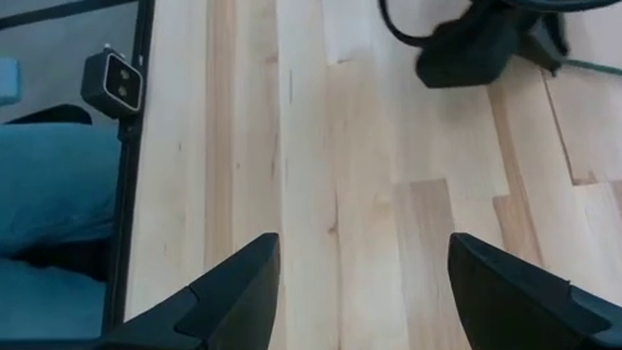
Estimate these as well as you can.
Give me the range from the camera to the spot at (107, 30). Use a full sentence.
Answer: The camera sees the spot at (107, 30) at a depth of 67.4 in.
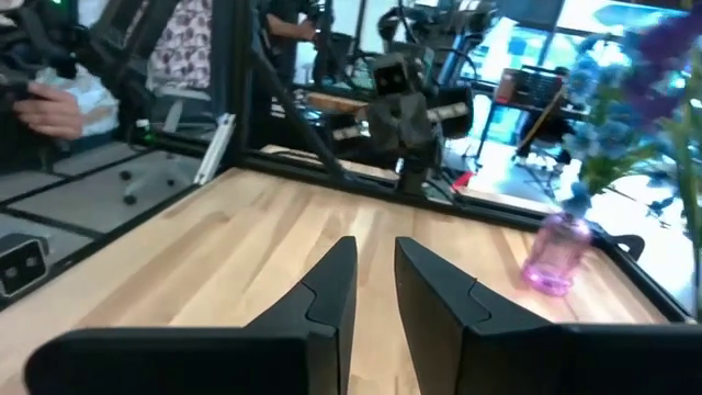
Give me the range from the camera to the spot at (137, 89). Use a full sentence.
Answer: The camera sees the spot at (137, 89) at a depth of 28.4 in.
